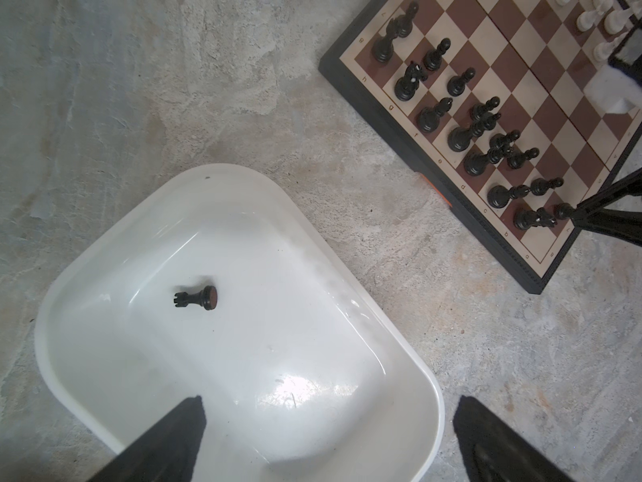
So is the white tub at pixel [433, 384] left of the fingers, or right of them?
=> That's right.
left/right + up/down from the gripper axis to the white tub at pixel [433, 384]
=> Go 2.9 inches to the right and 2.8 inches down.
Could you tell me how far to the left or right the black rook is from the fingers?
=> Something like 4.0 inches to the left.
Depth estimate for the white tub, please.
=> Around 7.4 inches.
